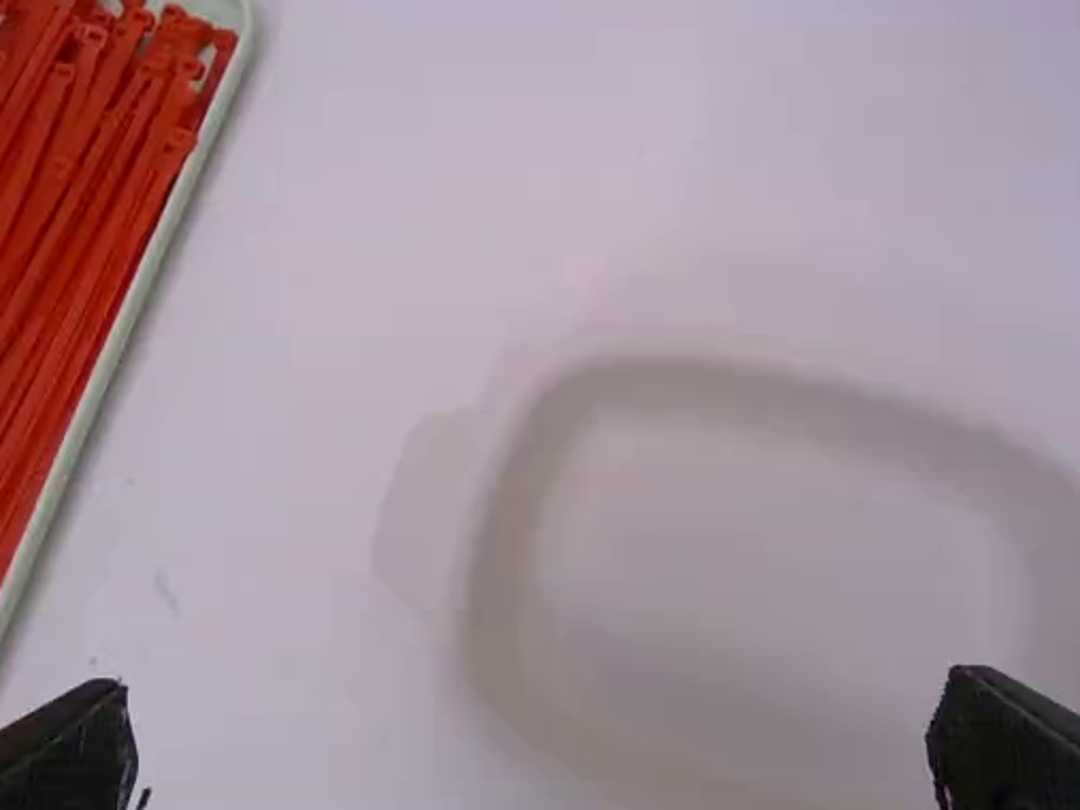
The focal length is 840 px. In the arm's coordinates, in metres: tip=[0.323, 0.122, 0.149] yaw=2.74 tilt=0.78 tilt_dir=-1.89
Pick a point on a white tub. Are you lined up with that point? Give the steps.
White tub: pixel (784, 600)
Going straight down, the gripper lands at: (587, 706)
Offset right in the image ≈ 0.064 m
Offset up in the image ≈ 0.033 m
Image right, in the arm's axes = (cos(yaw), sin(yaw)) = (cos(2.74), sin(2.74)) = (-0.920, 0.391)
Image up, in the arm's axes = (-sin(yaw), cos(yaw)) = (-0.391, -0.920)
Move = offset right × image right + offset up × image up = 0.064 × (-0.920, 0.391) + 0.033 × (-0.391, -0.920) = (-0.072, -0.005) m
Goal = tip + move = (0.323, 0.122) + (-0.072, -0.005) = (0.251, 0.117) m
Distance to move = √((-0.072)² + (-0.005)²) = 0.072 m
Lined up (within 0.02 m)? 0.072 ≥ 0.02, so no
